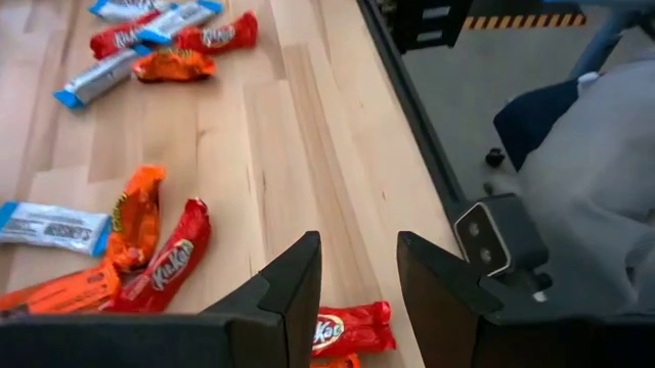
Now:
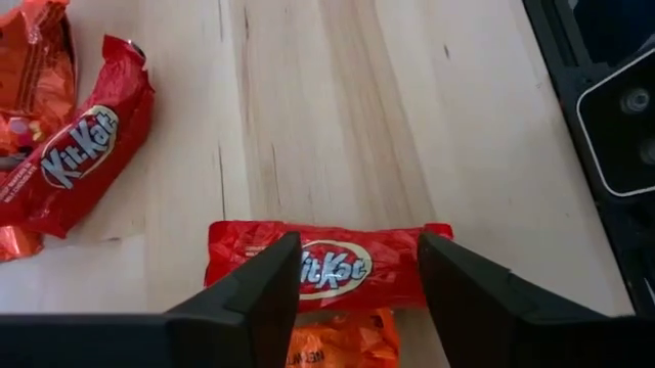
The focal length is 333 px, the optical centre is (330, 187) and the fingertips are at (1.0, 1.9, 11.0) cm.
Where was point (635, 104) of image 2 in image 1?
[474, 230]
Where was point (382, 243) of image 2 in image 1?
[349, 314]
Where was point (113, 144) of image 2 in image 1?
[188, 261]
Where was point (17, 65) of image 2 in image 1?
[131, 216]
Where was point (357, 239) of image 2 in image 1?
[335, 312]
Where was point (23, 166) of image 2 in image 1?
[141, 277]
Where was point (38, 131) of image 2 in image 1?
[141, 255]
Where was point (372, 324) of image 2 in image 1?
[346, 366]
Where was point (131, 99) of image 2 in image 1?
[200, 234]
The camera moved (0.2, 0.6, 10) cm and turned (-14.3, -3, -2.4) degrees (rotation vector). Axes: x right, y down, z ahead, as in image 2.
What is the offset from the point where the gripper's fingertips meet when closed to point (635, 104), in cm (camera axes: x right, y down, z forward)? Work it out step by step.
In image 1: (474, 230)
Lens distortion: small
Without the rotation = (474, 230) rotated by (14.3, 3, 2.4) degrees = (495, 153)
Disparity in x = 495 - 635 = -140 px
Pixels from centre = 495 - 330 = 165 px
Depth = (focal length * move right - pixels from centre * move ahead) / disparity = (333 * 0.2 - 165 * 10) / (-140) = (66.6 - 1650) / (-140) = -1583.4 / (-140) = 11.3 cm
Right of the camera: about 10.5 cm
Down from the camera: about -2.8 cm
From the fingertips = (right, down, depth) - fingertips = (10.5, -2.8, 11.3) - (1.0, 1.9, 11.0) = (9.5, -4.7, 0.3) cm
Between the fingers? no
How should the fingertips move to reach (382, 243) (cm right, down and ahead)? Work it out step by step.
In image 1: (349, 314)
Lens distortion: small, but the shift is too small to rely on once the turn is undone
Depth by eye: about 11.6 cm
Right of the camera = (x - centre x) * depth / focal length = (382 - 330) * 11.6 / 333 = 1.8 cm
Down from the camera = (y - centre y) * depth / focal length = (243 - 187) * 11.6 / 333 = 2.0 cm
From the fingertips = (right, down, depth) - fingertips = (1.8, 2.0, 11.6) - (1.0, 1.9, 11.0) = (0.8, 0.1, 0.6) cm
Between the fingers? maybe
